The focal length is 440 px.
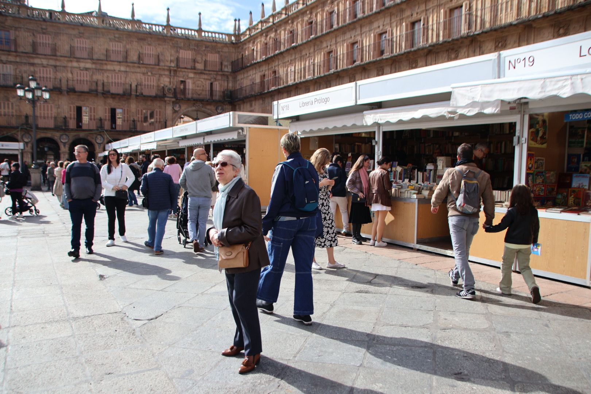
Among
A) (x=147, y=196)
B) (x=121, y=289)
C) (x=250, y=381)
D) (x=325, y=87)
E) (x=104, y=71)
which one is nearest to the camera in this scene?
(x=250, y=381)

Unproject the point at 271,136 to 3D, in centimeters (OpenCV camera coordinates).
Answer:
(-68, -170, 1230)

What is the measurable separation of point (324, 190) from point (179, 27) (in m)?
43.3

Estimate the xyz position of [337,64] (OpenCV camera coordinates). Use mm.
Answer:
(2969, -9452, 31203)

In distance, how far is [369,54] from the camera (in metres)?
28.4

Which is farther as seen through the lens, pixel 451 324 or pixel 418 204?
pixel 418 204

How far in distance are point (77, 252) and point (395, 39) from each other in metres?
24.2

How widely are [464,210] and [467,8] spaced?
69.4 ft

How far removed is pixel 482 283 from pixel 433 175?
3278 millimetres

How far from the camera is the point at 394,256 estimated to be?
669cm

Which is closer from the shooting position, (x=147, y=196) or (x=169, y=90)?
(x=147, y=196)

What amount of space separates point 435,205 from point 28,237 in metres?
7.46

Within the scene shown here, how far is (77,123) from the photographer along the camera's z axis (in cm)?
4050

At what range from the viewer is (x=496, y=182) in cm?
952

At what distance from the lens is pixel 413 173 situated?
846 cm

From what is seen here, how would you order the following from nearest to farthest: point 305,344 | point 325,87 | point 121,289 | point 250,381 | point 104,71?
1. point 250,381
2. point 305,344
3. point 121,289
4. point 325,87
5. point 104,71

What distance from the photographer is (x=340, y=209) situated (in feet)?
27.0

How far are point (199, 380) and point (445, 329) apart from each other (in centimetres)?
208

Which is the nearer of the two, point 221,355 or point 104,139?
point 221,355

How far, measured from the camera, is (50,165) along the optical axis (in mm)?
20875

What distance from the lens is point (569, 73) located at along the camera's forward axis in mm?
4559

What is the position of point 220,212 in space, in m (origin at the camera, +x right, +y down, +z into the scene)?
(-0.51, 0.11, 2.98)

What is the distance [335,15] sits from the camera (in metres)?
31.6
